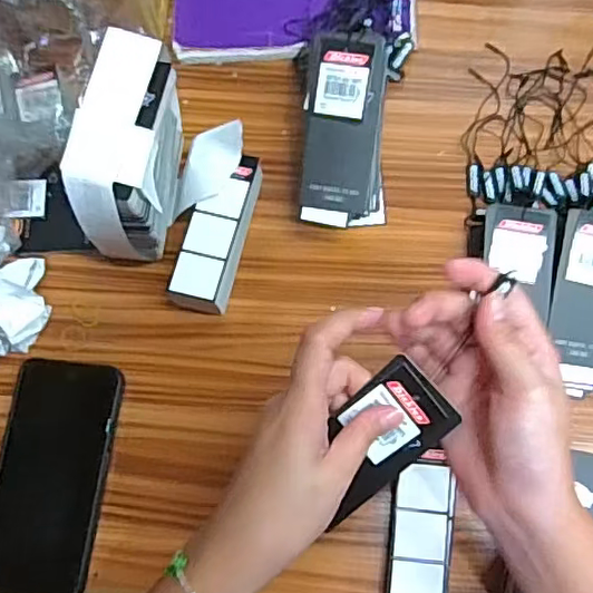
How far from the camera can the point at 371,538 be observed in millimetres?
423

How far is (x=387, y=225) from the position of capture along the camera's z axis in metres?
0.513

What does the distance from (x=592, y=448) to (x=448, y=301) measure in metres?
0.212

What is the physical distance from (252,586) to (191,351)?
23.8cm

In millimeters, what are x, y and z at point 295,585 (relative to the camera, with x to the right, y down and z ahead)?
(0, 206, 416)

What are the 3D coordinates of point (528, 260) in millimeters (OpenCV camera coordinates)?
(169, -22, 454)

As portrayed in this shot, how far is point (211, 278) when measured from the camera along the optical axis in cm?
47.5

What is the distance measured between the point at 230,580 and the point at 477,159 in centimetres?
38.5

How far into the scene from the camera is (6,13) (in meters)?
0.526

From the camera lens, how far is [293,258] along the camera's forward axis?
0.514 m

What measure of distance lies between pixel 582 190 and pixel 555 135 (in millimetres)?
57

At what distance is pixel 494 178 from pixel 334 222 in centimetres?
13.8

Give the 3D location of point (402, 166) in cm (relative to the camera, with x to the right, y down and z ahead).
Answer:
(8.9, -9.9, 53.0)

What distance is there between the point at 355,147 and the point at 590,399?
0.251 meters

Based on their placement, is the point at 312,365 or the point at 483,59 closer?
the point at 312,365

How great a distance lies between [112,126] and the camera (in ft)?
1.462

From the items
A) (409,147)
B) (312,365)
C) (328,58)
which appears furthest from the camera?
(409,147)

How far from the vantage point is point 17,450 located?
46.0 cm

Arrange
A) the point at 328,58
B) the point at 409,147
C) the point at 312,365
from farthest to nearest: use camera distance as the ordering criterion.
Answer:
the point at 409,147, the point at 328,58, the point at 312,365

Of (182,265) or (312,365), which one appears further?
(182,265)

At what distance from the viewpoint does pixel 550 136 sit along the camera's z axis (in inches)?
20.74

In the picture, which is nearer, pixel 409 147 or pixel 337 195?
pixel 337 195

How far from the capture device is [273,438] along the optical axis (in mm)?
300
